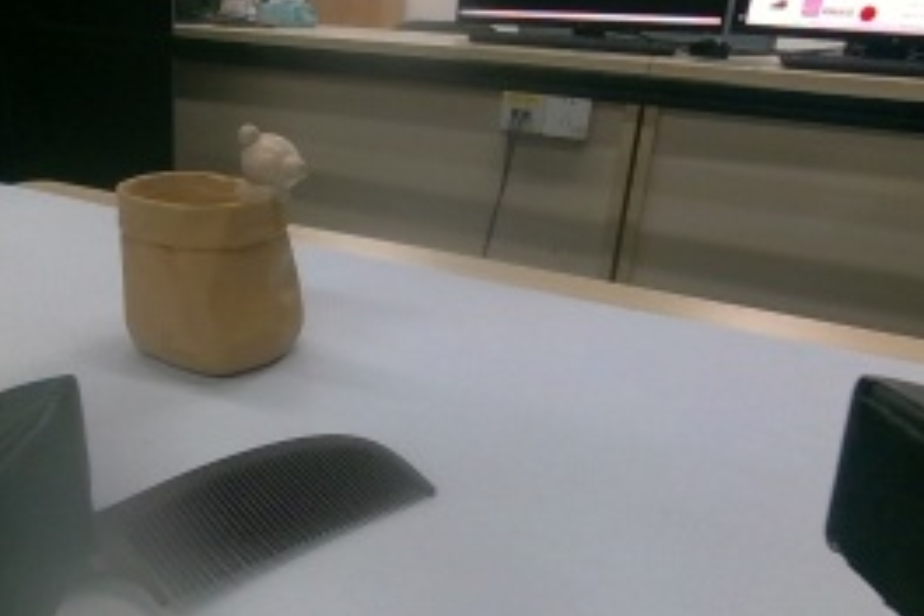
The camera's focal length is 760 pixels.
Input: If the wall socket tows the dark plastic comb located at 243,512 behind it, which way is the pair heading in the image, right or left?
Output: right
Input: Is the dark plastic comb lost if only the left half of the frame is kept?
Output: no
Input: If the tan soft pot located at 204,243 were slid sideways to the farther side edge of the photo, which edge would it reach, right or left?
Output: right
Input: If each half of the frame held a separate inventory, which half's inventory, right or left, would be missing the tan soft pot located at 204,243?
Output: right
Input: If this photo were rotated 180 degrees, which would then sit nearer the bottom edge, the dark plastic comb or the wall socket?
Output: the wall socket
